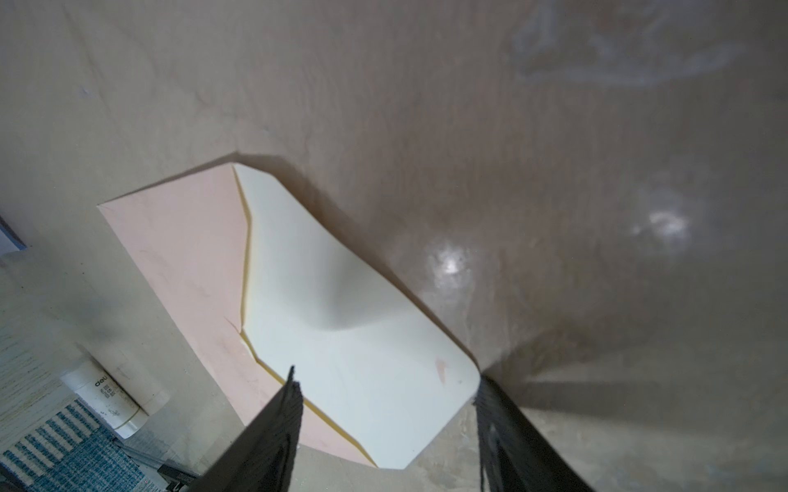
Q: In a right-to-left scan of the image, is the envelope met after or before the midpoint? Format: JSON
A: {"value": "after"}
Q: Would you be wrong to say the envelope is in neither the centre nor the left of the picture? Format: JSON
A: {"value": "yes"}
